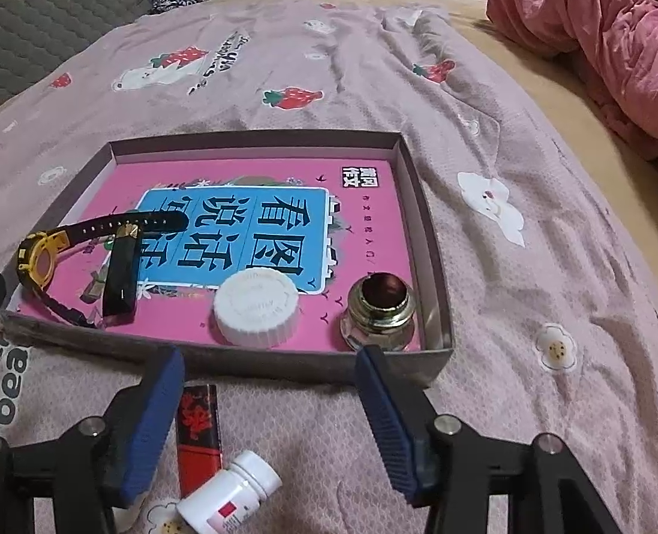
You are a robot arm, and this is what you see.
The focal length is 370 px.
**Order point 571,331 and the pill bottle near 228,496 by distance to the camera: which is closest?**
The pill bottle near 228,496.

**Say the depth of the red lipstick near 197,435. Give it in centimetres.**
Approx. 16 cm.

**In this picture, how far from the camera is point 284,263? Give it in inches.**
Approx. 10 in.

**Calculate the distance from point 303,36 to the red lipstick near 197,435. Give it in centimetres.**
Approx. 63 cm.

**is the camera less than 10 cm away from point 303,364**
No.

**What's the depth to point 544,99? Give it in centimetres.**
Approx. 50 cm.

